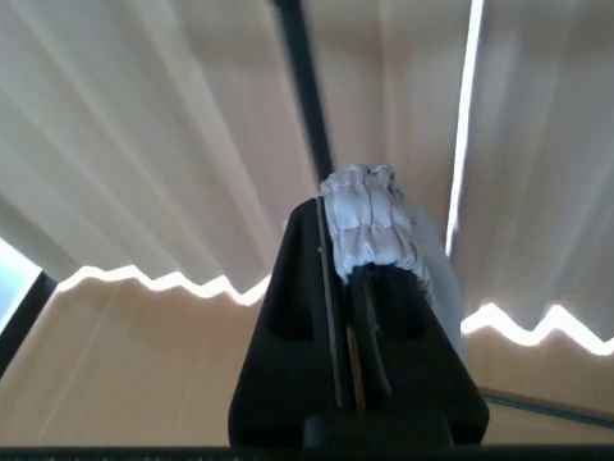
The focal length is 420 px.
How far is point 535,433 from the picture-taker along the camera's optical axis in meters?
0.976

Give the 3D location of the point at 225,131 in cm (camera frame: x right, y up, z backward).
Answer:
(-15.5, 18.7, -77.8)

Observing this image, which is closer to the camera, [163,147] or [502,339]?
[163,147]

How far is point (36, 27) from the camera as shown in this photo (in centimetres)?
68.0

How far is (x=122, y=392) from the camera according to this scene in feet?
4.080

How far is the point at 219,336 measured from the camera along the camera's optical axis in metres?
1.286

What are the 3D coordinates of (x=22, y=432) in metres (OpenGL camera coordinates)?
(-0.874, -0.619, -1.239)

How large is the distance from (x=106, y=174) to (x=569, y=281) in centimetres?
108.8

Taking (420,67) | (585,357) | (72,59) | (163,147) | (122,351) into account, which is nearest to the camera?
(420,67)

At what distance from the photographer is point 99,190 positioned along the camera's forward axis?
41.94 inches

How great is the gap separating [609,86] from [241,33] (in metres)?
0.496

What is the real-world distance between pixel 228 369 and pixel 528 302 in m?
0.831

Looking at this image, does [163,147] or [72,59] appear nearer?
[72,59]

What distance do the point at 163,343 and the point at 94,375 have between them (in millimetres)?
239

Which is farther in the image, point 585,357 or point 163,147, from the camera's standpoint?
point 585,357

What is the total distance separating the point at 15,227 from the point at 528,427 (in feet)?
5.294

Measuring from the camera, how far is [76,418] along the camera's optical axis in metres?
1.227

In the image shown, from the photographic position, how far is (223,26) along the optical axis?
1.949 ft

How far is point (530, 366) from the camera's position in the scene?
106.3cm

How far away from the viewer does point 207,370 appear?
48.31 inches

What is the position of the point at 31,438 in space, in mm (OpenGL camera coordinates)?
(-838, -632, -1226)

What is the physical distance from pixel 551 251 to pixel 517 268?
94 mm

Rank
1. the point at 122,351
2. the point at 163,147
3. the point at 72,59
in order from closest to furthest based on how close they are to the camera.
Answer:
the point at 72,59 < the point at 163,147 < the point at 122,351
